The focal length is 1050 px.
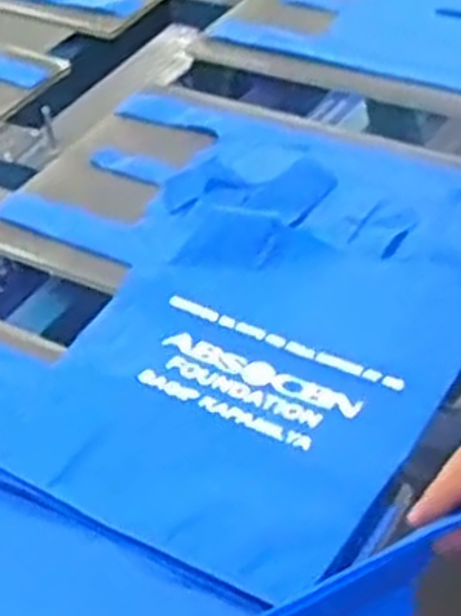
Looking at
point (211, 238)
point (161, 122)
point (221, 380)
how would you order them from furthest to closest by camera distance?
point (161, 122) → point (211, 238) → point (221, 380)

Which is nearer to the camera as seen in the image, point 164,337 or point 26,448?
point 26,448

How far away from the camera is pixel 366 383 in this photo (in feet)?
3.245

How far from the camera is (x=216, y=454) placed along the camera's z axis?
94.0 cm

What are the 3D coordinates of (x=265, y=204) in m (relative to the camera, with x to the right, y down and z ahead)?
(0.039, -0.115, 1.217)

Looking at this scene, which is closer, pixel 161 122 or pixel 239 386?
pixel 239 386

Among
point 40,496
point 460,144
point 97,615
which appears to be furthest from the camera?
point 460,144

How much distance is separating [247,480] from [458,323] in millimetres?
304

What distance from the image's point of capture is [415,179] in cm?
126.5

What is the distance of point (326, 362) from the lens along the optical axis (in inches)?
40.05

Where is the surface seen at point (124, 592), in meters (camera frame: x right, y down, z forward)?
(-0.085, 0.229, 0.830)

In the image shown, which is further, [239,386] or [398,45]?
[398,45]

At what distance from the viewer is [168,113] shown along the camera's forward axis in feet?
4.755

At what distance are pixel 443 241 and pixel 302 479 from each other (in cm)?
35.2

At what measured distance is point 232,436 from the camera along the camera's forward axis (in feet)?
3.127

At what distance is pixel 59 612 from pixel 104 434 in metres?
0.187

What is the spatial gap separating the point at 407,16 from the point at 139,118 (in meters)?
0.469

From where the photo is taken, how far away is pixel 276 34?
63.34 inches

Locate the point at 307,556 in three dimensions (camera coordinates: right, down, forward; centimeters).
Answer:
(6.4, 20.4, 85.9)

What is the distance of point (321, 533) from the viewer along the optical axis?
2.884 feet

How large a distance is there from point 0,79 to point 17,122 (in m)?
0.162

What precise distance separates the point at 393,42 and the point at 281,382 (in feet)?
2.453

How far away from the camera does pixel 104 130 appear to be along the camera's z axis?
57.48 inches
